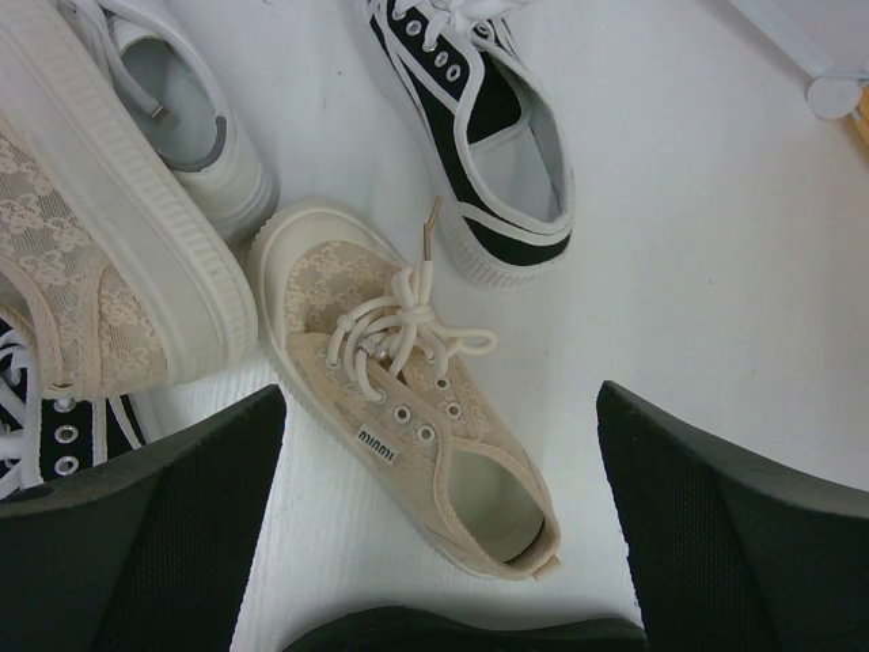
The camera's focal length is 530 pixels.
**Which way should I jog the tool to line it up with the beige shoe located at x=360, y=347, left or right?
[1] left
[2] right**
[1] left

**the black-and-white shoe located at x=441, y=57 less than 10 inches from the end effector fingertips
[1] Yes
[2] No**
[1] Yes

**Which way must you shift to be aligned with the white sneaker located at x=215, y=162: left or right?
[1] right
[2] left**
[2] left

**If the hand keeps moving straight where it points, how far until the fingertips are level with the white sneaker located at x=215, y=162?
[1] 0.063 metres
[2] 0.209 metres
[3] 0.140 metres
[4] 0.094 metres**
[3] 0.140 metres

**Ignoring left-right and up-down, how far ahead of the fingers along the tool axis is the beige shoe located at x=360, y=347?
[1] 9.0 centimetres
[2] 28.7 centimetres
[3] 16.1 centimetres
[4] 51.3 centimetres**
[1] 9.0 centimetres

